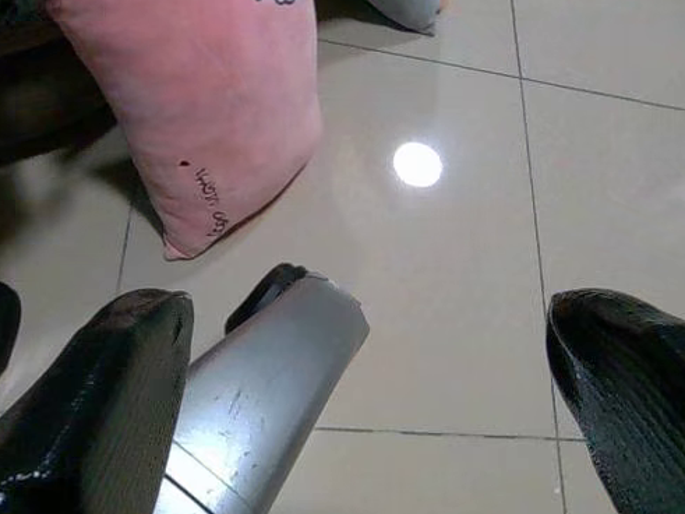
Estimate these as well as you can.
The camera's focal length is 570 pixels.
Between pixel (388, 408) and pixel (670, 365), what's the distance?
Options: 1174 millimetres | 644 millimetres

644 millimetres

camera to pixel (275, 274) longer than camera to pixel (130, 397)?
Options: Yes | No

Yes

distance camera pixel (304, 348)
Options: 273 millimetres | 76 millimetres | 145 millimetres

273 millimetres

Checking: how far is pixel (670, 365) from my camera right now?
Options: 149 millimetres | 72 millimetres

72 millimetres

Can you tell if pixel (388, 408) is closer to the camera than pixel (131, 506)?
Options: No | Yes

No

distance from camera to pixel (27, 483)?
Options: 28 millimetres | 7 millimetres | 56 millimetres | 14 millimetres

56 millimetres

